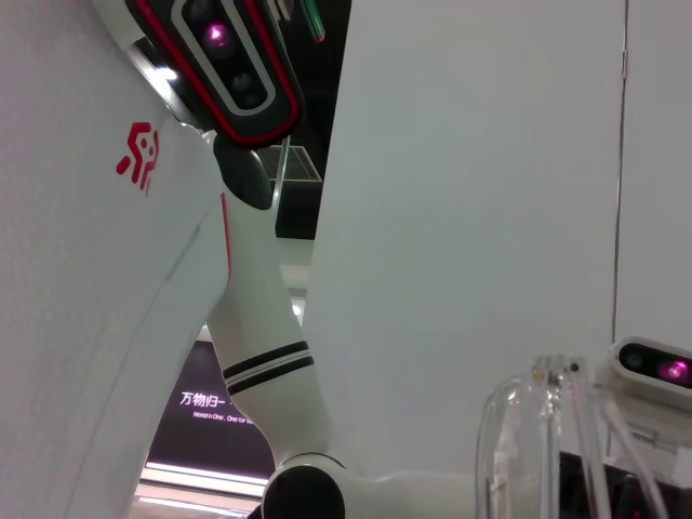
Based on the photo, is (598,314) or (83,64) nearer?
(83,64)

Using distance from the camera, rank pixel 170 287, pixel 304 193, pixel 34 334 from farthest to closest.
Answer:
pixel 304 193
pixel 170 287
pixel 34 334

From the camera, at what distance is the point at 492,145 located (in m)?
0.86

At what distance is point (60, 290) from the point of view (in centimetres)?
23.7

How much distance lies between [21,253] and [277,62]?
0.458ft

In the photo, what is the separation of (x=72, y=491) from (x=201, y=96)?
0.17 meters

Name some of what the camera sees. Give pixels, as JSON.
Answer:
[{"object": "glasses", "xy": [542, 433]}]

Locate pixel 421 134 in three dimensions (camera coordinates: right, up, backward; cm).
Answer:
(9.0, 16.9, -87.3)

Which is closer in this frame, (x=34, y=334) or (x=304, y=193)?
(x=34, y=334)

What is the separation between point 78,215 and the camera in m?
0.24

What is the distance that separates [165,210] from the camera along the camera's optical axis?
0.31 meters

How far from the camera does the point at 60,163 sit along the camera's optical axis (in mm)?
229

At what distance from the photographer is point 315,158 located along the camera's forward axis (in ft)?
11.17

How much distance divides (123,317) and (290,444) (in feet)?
0.71

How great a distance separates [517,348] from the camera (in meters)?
0.78

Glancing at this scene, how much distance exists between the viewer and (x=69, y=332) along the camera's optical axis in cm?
24.7

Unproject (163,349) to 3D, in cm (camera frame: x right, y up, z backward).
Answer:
(-9.7, -4.5, -33.6)

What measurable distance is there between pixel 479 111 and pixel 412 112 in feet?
0.29
